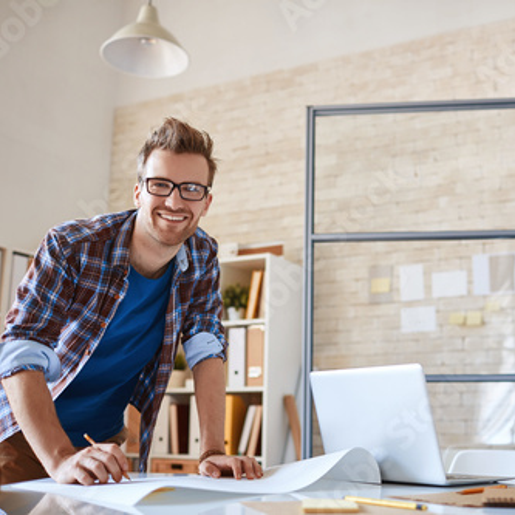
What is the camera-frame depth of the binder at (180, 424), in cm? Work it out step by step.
Edge pixels: (178, 403), (178, 454)
Actual size parallel to the image plane: about 30.1 cm
Apparent size = 454 - 403 = 51 px
Focal length: about 660 px
Distance from the camera = focal length * actual size / apparent size = 660 * 30.1 / 51 = 389.5 cm
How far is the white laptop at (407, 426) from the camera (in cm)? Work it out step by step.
Edge pixels: (309, 375), (507, 478)
Actual size parallel to the image plane: about 41.2 cm
Apparent size = sqrt((507 - 309)^2 + (478 - 375)^2) = 223 px
Distance from the camera = focal length * actual size / apparent size = 660 * 41.2 / 223 = 121.9 cm
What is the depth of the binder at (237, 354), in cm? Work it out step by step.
Edge pixels: (236, 327), (236, 388)
Actual size parallel to the image plane: about 34.9 cm
Apparent size = 388 - 327 = 61 px
Distance from the camera = focal length * actual size / apparent size = 660 * 34.9 / 61 = 377.6 cm
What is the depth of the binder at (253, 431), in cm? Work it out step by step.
Edge pixels: (259, 405), (250, 457)
Actual size parallel to the image plane: about 29.1 cm
Apparent size = sqrt((259 - 250)^2 + (457 - 405)^2) = 53 px
Distance from the camera = focal length * actual size / apparent size = 660 * 29.1 / 53 = 362.4 cm
